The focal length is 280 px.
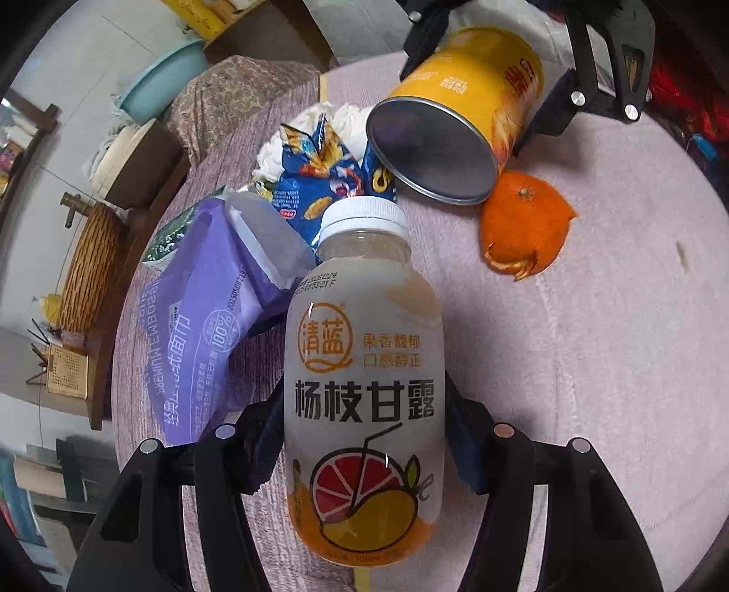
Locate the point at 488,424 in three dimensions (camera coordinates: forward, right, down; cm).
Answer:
(7.0, 3.5, 3.4)

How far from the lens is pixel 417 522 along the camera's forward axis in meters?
0.062

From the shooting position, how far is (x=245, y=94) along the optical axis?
55.9 centimetres

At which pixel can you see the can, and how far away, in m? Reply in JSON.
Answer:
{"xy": [455, 118], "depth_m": 0.088}

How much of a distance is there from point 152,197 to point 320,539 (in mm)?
758

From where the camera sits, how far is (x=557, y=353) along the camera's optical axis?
10.0cm

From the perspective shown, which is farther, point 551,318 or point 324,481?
point 551,318

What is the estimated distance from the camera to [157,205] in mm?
507

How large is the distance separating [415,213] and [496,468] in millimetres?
136

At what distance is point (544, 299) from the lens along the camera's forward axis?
11.0 centimetres

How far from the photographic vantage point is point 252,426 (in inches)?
2.88

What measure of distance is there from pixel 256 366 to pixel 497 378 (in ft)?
0.468

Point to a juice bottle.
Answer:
[365, 346]

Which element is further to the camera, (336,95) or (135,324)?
(135,324)

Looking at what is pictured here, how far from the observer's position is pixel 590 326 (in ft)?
0.315

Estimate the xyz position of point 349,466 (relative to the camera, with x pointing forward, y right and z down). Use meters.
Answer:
(0.062, -0.004, 0.040)

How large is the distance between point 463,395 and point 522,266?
0.215ft

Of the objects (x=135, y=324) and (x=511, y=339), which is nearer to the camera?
(x=511, y=339)

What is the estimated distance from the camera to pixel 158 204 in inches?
19.98
